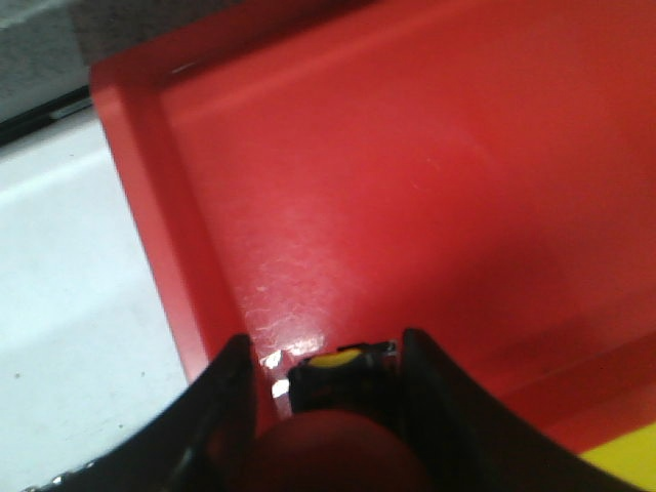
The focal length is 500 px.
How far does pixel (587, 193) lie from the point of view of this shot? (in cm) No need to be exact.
24 centimetres
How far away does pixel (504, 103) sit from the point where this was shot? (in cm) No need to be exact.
25 centimetres
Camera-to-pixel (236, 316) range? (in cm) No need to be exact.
24 centimetres
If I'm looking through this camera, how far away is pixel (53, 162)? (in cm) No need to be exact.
28 centimetres
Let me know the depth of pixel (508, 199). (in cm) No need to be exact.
24 centimetres
